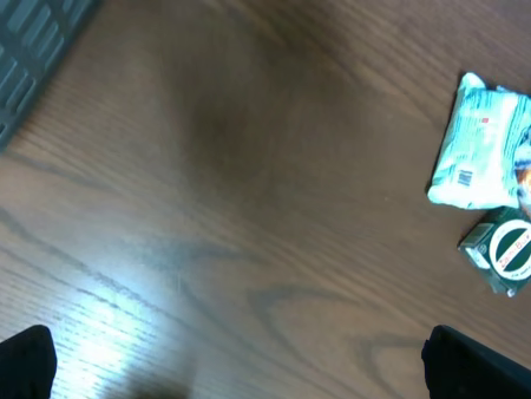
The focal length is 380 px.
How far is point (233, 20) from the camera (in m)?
0.334
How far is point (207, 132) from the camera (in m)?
0.333
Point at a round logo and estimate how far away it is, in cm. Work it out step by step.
Position in the image: (515, 249)
Edge pixels: (515, 220), (515, 280)
Span in pixels = 280 − 220 = 60 px
True span ≈ 5.6 cm
Distance from the camera = focal length × true span ÷ span in pixels = 380 × 5.6 ÷ 60 = 35.5 cm
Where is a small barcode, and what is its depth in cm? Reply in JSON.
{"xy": [465, 175], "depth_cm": 34.4}
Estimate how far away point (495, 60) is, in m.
0.374
